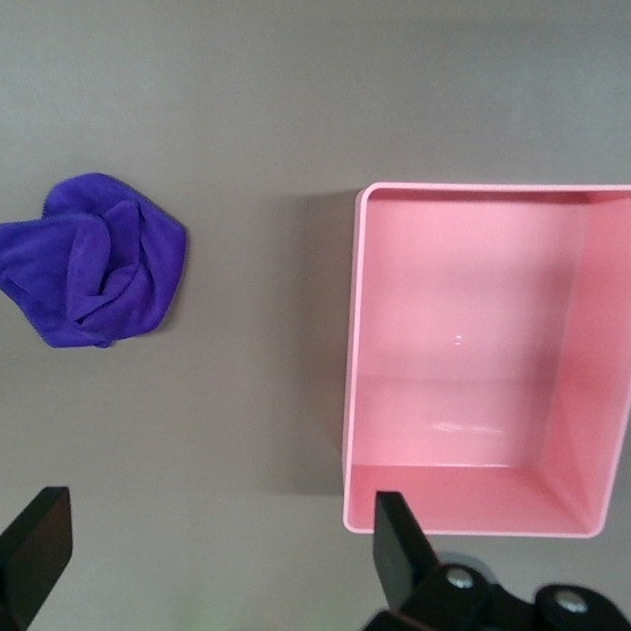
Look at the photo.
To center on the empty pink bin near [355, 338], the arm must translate right.
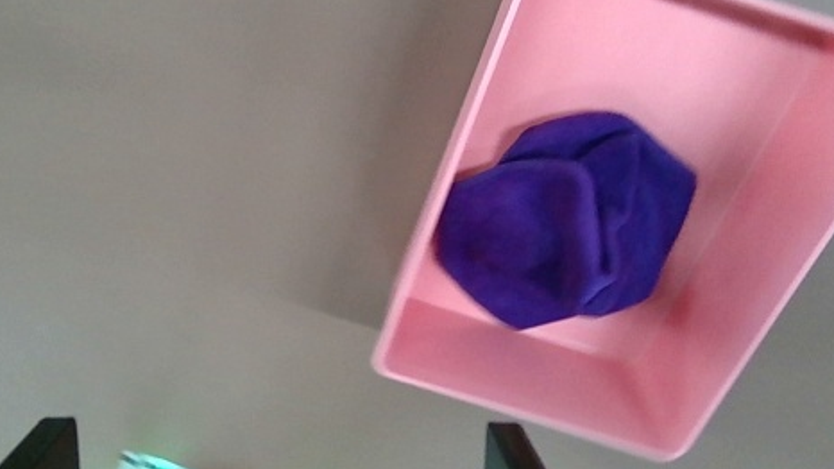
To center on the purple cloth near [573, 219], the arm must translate right.
